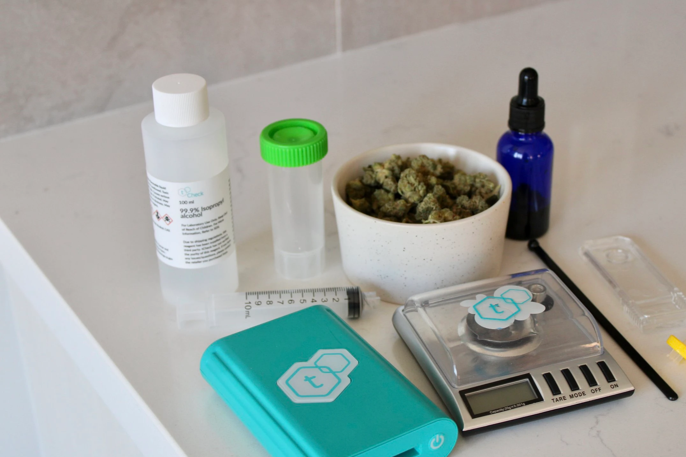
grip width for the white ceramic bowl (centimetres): 8.8
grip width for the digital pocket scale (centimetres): 7.6
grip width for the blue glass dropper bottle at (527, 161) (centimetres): 3.0
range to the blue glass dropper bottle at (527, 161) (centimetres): 68.0
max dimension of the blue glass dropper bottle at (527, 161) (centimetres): 9.5
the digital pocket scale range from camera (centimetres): 59.1
